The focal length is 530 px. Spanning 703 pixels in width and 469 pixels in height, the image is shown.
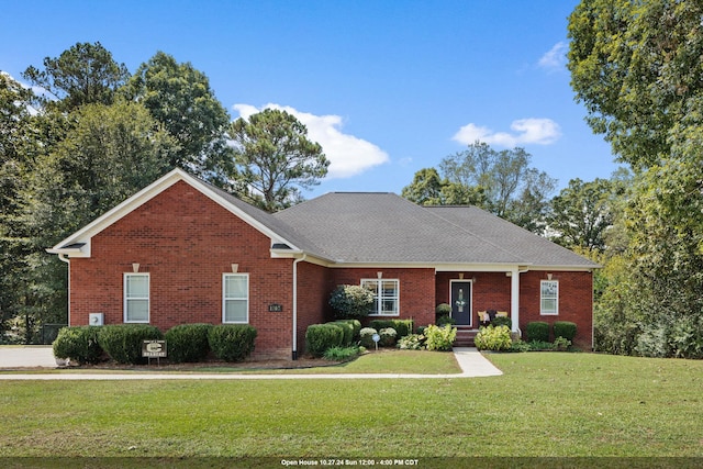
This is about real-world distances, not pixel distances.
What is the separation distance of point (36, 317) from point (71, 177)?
8192 mm

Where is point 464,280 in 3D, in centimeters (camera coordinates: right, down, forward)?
(487, 199, 2292)

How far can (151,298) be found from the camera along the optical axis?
16484mm

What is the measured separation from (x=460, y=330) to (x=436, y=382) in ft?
36.7

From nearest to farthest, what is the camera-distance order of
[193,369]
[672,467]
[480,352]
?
[672,467]
[193,369]
[480,352]

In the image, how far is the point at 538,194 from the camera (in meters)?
47.2

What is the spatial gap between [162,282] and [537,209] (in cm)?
3813

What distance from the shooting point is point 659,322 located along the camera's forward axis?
19.8 meters

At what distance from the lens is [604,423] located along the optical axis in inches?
306

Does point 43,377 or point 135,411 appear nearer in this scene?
point 135,411

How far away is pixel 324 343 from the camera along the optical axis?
16.2 meters

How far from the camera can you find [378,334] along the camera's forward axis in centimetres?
1969

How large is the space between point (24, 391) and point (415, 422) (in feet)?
26.4

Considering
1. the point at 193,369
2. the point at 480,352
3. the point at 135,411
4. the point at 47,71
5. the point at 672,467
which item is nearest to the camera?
the point at 672,467

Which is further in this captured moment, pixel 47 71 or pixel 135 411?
pixel 47 71

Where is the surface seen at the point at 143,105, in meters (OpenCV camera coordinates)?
(-14.69, -9.07, 37.41)

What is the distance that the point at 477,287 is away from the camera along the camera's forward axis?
22.9 m

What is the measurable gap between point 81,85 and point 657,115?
36545 mm

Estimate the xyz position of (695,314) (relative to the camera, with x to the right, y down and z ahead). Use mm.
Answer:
(12322, 2869, 18969)

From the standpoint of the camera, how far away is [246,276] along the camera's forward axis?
1641cm

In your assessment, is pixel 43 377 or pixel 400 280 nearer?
pixel 43 377

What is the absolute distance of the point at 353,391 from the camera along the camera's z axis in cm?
1024

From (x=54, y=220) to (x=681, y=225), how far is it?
2796 centimetres
